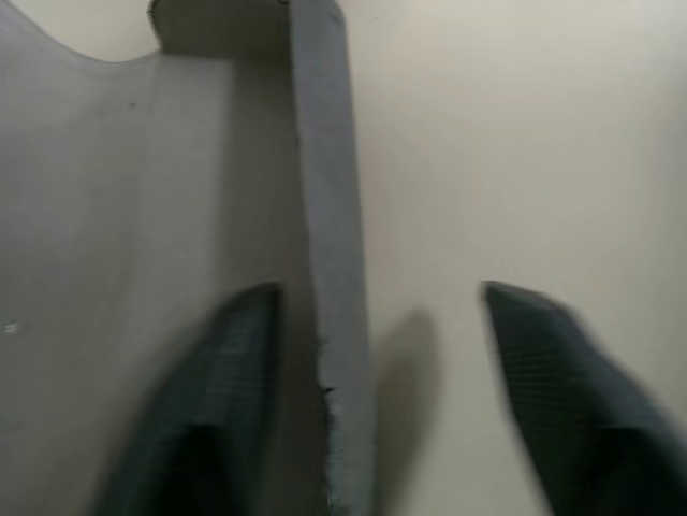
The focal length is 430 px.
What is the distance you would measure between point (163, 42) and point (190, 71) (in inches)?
0.50

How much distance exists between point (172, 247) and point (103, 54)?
85mm

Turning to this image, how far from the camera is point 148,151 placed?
125 millimetres

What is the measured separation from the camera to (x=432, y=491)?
95mm

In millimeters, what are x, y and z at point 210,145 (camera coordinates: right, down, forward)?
(-40, -34, 127)

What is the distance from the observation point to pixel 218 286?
0.108 metres

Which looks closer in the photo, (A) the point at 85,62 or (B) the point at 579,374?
(B) the point at 579,374

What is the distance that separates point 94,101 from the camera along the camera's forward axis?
133 mm

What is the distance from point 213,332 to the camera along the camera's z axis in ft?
0.296

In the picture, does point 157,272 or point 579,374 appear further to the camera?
point 157,272

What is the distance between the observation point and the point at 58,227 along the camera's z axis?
0.371ft

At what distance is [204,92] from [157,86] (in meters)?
0.016

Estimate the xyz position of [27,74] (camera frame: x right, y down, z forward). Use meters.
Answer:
(-0.103, -0.060, 0.135)

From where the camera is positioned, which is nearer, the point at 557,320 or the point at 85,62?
the point at 557,320

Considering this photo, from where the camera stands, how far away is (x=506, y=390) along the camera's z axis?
3.42 inches

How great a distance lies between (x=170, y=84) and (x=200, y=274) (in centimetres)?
6.9

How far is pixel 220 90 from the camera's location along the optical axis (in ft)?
0.440

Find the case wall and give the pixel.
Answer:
(334, 323)
